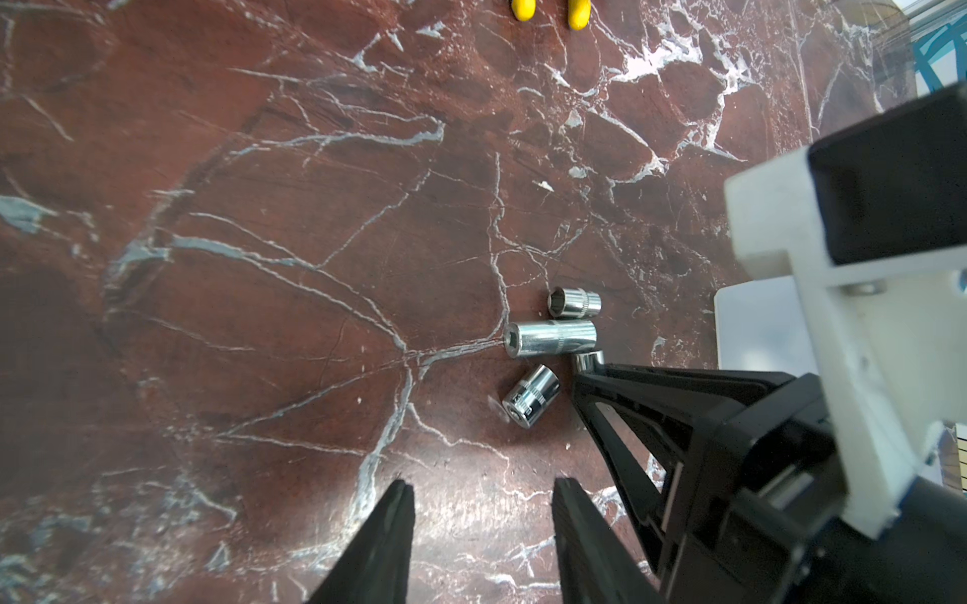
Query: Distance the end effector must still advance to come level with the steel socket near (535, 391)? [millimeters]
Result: 64
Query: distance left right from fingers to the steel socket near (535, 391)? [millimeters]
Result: right by 26
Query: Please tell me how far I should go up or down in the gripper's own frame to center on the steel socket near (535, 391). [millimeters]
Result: down by 21
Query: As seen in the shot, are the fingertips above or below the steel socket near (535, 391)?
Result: below
